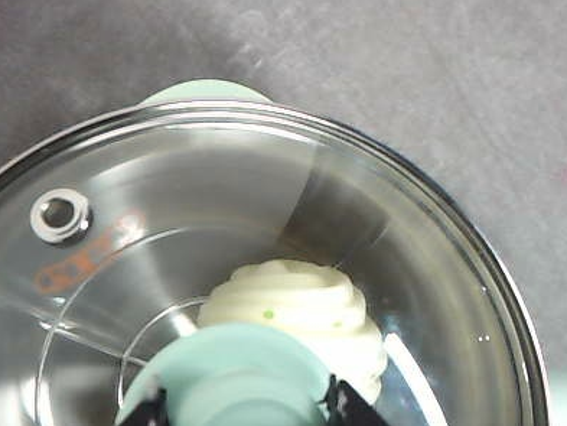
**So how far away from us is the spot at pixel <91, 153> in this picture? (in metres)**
0.153

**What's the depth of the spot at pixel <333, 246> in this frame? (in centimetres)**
17.8

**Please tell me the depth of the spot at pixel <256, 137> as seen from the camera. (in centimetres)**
16.3

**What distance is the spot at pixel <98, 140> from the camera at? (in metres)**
0.152

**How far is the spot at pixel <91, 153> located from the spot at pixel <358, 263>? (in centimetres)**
7.5

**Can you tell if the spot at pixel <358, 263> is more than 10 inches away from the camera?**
Nope.

